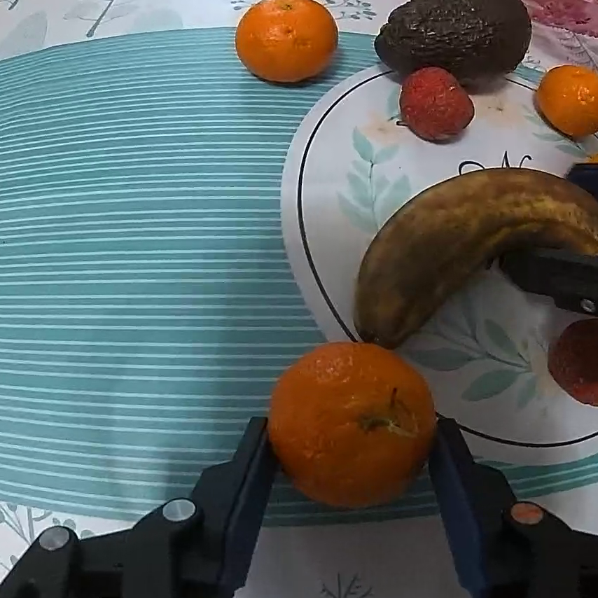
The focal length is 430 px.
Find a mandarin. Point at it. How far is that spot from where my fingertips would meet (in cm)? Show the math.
Where the fingertips would meet: pixel (345, 434), depth ≈ 13.1 cm
Mandarin: pixel (351, 422), depth ≈ 9.5 cm
Forward = object depth - fingertip depth = 9.5 - 13.1 = -3.6 cm
Right of the fingertips ≈ 0.2 cm
Down from the fingertips ≈ -1.2 cm
Straight-line distance = √(forward² + right² + down²) = √((-3.6)² + 0.2² + (-1.2)²) = 3.8 cm
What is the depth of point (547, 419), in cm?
14.3
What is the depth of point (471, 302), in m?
0.153
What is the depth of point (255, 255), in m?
0.145
